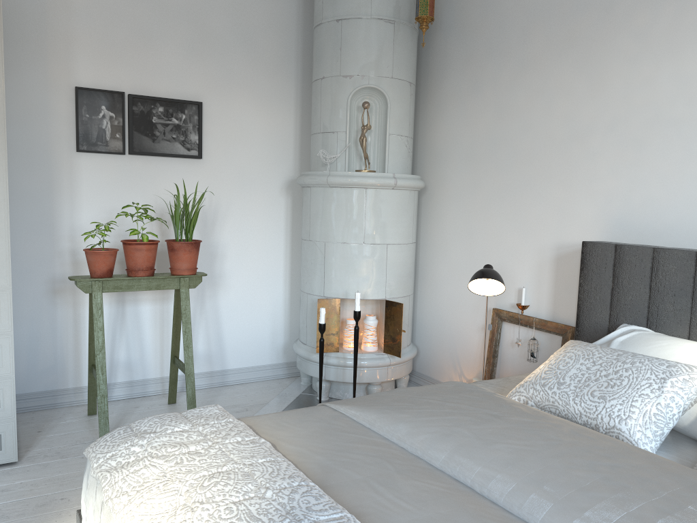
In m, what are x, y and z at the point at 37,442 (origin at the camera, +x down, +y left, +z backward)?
(0.81, 1.47, -2.86)

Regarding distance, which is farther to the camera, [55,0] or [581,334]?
[55,0]

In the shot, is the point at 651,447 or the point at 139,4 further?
the point at 139,4

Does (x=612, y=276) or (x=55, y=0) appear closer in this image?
(x=612, y=276)

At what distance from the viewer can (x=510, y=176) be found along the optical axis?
10.5 feet

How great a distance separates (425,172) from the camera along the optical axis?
12.5ft

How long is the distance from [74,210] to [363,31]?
186 centimetres

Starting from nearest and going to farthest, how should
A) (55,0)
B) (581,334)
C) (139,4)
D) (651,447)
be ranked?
(651,447), (581,334), (55,0), (139,4)

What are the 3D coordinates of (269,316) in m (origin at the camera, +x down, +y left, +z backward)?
(0.29, 0.52, -3.97)

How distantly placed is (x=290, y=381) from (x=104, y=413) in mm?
1327

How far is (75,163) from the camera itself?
10.7 ft

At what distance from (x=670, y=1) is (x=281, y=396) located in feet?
9.08

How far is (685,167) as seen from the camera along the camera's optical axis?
239 cm

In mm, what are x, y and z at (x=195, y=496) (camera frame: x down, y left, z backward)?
(442, 302, -1191)

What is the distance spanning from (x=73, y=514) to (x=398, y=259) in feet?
6.74

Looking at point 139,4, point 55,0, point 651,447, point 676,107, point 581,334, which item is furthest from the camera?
point 139,4

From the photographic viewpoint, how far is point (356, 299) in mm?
3173

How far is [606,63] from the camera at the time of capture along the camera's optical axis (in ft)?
8.80

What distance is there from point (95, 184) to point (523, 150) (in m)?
2.32

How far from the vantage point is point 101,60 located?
129 inches

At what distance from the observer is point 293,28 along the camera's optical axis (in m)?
3.81

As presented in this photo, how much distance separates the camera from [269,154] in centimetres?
384

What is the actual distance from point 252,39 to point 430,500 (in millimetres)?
3160
